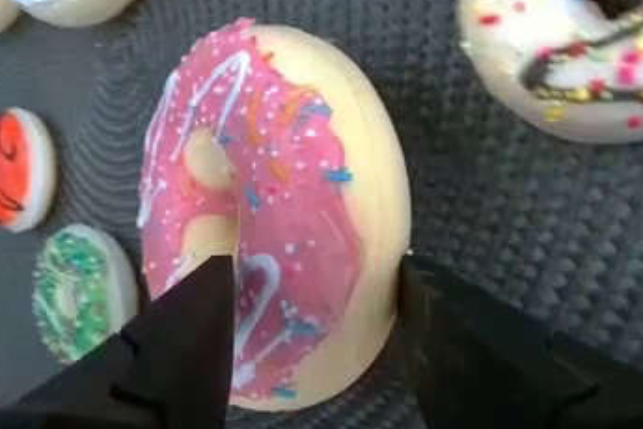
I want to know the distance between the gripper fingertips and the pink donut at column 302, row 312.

It's 0.8 cm.

